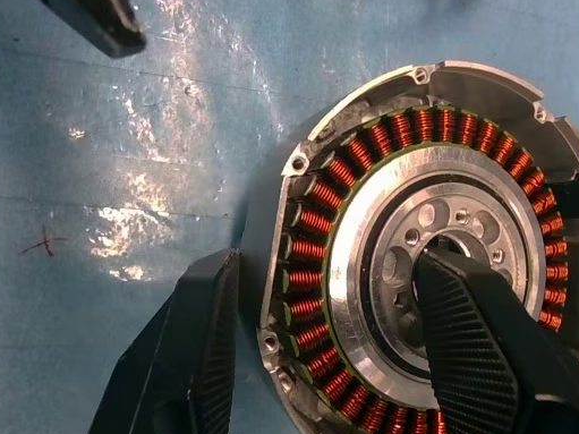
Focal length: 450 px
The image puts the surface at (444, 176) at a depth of 108 millimeters.
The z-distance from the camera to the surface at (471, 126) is 112 millimeters.
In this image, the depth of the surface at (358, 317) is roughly 102 millimeters.
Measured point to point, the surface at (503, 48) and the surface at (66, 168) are 150 millimeters apart.
